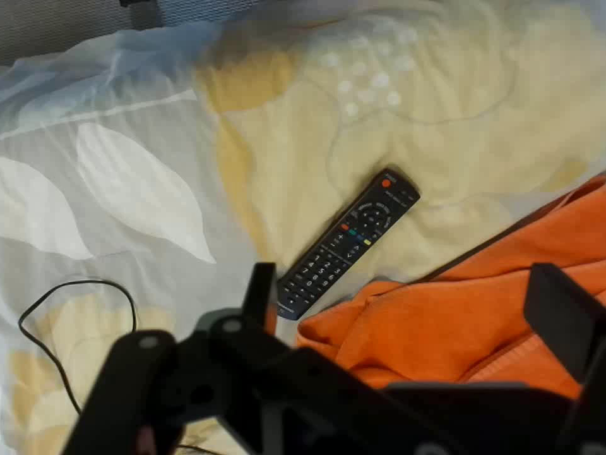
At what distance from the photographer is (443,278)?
1.624 ft

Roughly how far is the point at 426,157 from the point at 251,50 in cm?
20.3

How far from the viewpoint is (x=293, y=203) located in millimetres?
495

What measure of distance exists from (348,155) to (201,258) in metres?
0.205

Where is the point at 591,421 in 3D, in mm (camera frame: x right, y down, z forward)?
(47, 31, 74)

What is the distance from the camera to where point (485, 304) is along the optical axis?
1.598ft

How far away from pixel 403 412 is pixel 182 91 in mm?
450

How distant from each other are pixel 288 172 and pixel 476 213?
0.657 feet

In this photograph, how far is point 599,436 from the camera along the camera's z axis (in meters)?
0.071

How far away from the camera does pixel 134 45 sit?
504mm

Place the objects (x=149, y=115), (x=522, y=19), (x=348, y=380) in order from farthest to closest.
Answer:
(x=149, y=115) → (x=522, y=19) → (x=348, y=380)

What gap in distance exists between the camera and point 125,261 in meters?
0.542

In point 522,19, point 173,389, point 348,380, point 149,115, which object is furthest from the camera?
point 149,115

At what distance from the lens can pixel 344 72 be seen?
1.464 ft

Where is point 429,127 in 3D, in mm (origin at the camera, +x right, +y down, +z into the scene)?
(124, -98, 453)

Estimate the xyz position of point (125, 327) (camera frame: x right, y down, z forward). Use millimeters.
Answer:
(-219, 123, 575)

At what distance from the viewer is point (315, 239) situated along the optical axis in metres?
0.505

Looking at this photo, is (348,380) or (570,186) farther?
(570,186)

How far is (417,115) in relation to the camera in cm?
45.2

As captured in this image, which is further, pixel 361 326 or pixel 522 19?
pixel 361 326

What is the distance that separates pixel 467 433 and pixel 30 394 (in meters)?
0.696

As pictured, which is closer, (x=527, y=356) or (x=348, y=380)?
(x=348, y=380)

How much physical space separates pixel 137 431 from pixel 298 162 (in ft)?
1.350
